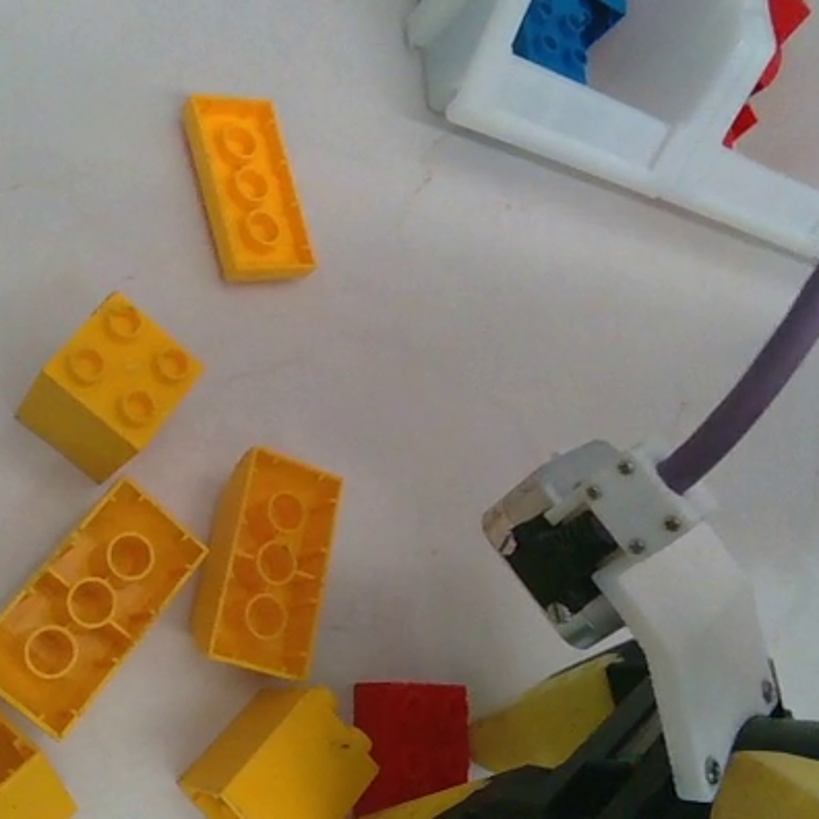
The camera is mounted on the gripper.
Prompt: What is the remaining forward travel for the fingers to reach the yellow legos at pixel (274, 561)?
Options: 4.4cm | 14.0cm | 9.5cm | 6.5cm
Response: 14.0cm

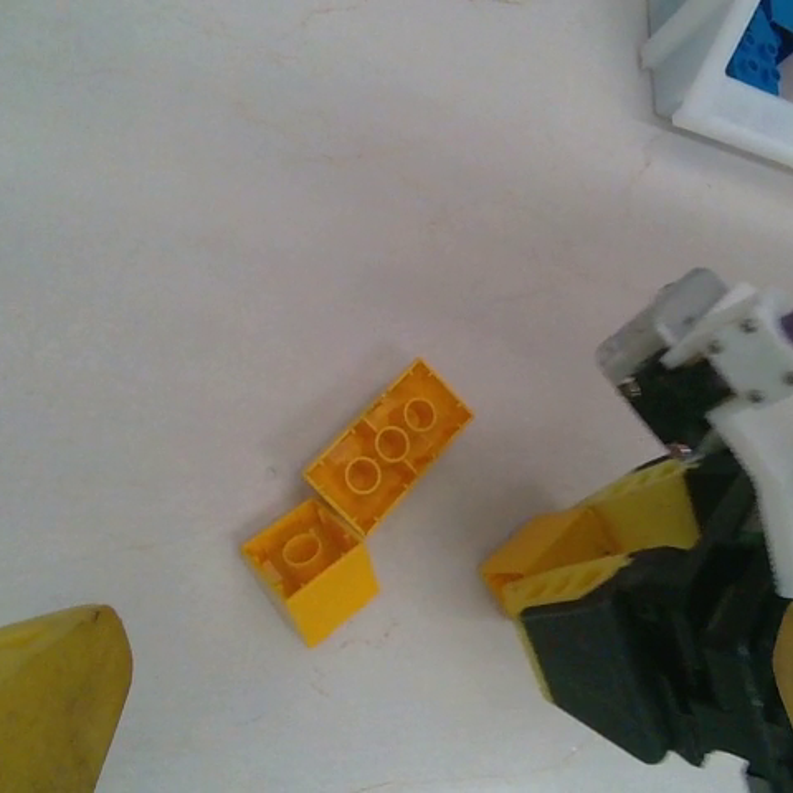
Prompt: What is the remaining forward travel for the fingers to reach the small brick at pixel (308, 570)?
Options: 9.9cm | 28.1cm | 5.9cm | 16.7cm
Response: 9.9cm

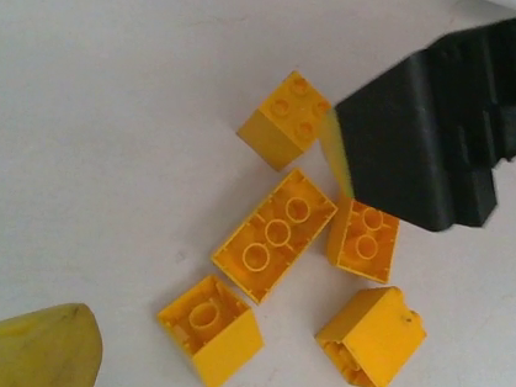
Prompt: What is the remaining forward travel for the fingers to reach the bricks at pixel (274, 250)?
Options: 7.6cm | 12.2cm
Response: 12.2cm

